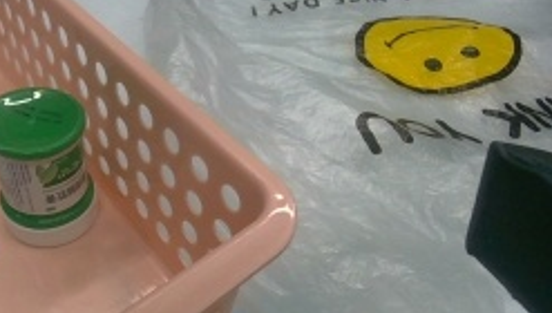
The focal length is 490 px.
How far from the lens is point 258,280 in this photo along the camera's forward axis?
20.5 centimetres

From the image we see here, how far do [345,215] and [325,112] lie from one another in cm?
7.6

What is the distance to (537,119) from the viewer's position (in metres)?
0.327

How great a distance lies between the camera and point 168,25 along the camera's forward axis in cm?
33.8

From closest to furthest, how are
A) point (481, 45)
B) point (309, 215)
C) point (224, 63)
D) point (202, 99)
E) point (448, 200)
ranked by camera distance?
point (309, 215) → point (448, 200) → point (202, 99) → point (224, 63) → point (481, 45)

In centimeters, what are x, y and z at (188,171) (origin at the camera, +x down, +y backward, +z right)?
(0.5, -15.5, -2.9)

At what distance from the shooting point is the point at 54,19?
189mm

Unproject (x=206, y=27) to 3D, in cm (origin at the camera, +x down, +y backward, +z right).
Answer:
(-8.9, -34.1, -4.9)

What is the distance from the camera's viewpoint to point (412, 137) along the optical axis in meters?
0.292

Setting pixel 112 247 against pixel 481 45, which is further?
pixel 481 45

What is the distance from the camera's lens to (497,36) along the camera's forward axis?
1.298ft

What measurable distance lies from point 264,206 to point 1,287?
0.123 m

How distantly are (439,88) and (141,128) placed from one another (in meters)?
0.225

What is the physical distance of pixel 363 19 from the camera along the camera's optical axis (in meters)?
0.382

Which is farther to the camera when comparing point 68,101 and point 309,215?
point 309,215

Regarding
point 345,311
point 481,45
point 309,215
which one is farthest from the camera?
point 481,45

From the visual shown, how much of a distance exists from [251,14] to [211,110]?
11.2cm

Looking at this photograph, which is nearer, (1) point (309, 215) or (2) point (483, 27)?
(1) point (309, 215)

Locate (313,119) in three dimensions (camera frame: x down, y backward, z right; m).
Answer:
(-0.021, -0.288, 0.021)

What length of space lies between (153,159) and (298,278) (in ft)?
0.275

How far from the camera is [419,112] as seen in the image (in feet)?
1.019

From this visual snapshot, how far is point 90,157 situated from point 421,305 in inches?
6.25

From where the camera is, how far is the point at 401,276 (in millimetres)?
220
